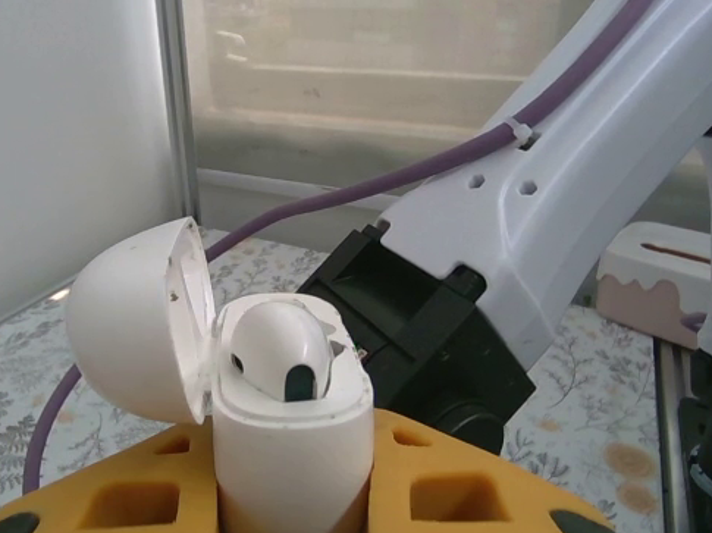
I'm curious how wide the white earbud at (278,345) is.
1.3 cm.
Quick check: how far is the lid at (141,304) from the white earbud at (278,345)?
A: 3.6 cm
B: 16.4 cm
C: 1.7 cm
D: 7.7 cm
C
